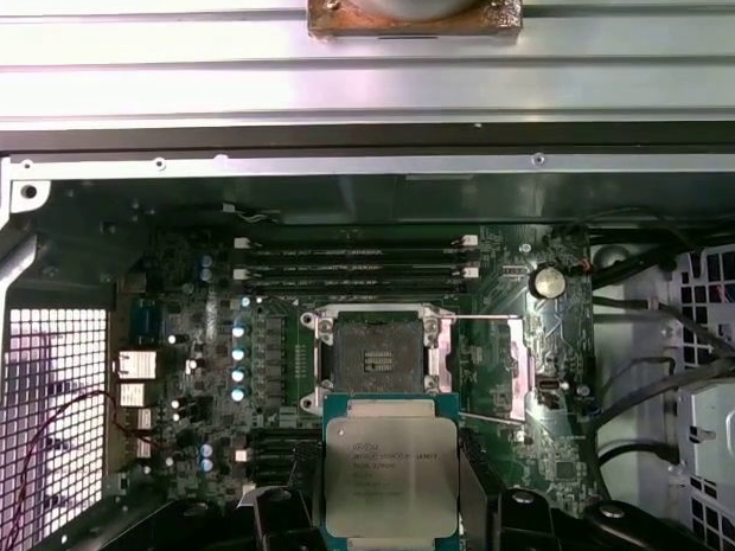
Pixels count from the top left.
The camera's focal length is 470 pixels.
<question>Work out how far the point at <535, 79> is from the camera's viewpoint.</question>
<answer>34.1 cm</answer>
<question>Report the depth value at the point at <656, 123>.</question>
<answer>17.0 cm</answer>
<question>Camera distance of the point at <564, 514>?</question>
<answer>10.9 cm</answer>
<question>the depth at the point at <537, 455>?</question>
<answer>30.7 cm</answer>
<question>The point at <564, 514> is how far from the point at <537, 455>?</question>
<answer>21.7 cm</answer>
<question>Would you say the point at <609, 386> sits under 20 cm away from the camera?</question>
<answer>no</answer>
